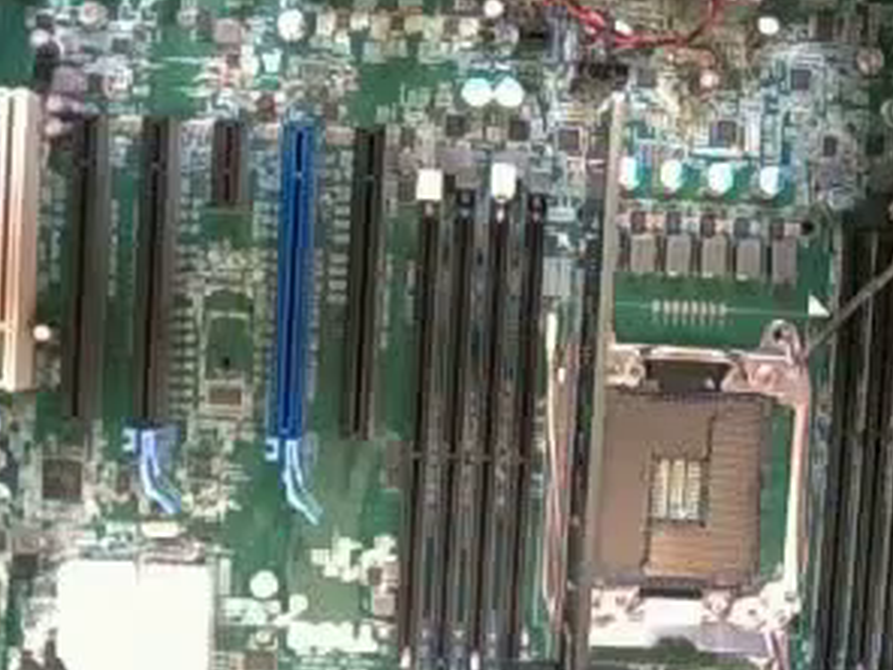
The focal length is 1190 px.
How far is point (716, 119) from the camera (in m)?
0.347
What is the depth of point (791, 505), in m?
0.352
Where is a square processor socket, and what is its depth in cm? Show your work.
Position in the image: (683, 451)
Endpoints: (676, 594), (689, 395)
Size in the image = √((689 - 676)² + (594 - 395)²) = 199 px
True size ≈ 5.9 cm
Distance from the camera = focal length · true size / size in the image = 1190 · 5.9 / 199 = 35.3 cm
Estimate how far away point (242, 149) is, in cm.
34.1
